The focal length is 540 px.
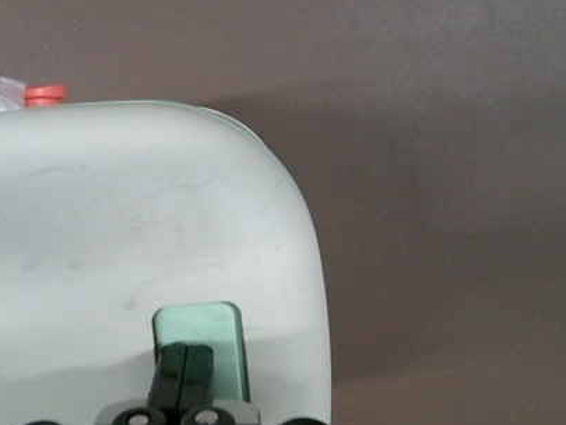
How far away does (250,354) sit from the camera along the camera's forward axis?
0.526 feet

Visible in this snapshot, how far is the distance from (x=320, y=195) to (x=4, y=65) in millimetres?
210

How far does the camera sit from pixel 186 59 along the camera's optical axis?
31.4 cm

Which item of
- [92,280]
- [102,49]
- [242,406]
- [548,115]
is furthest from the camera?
[548,115]

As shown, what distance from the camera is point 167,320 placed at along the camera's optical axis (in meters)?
0.15

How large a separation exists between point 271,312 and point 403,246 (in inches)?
7.94

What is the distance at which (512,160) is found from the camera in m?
0.34

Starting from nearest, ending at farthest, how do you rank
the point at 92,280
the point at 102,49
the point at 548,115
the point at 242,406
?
the point at 242,406, the point at 92,280, the point at 102,49, the point at 548,115

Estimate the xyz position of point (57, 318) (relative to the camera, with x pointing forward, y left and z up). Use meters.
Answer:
(0.151, 0.065, -0.030)

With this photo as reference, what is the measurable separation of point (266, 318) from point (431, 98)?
217 mm

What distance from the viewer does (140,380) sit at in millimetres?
158

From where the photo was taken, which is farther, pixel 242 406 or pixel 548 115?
pixel 548 115

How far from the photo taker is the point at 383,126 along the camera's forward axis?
33.0 centimetres

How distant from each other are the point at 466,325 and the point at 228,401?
26.3 cm

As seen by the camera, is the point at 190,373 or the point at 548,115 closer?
the point at 190,373

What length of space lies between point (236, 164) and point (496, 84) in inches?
9.11

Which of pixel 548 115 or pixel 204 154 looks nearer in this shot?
pixel 204 154

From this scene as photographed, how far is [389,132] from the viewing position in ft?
1.08

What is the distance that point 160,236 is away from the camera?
0.15 m

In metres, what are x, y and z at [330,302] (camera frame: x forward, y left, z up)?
(0.350, -0.029, -0.057)

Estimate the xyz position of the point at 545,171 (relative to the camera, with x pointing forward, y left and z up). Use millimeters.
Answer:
(341, -157, 26)

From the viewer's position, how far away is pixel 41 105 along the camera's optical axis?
0.545ft

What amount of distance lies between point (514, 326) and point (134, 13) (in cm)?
30.5
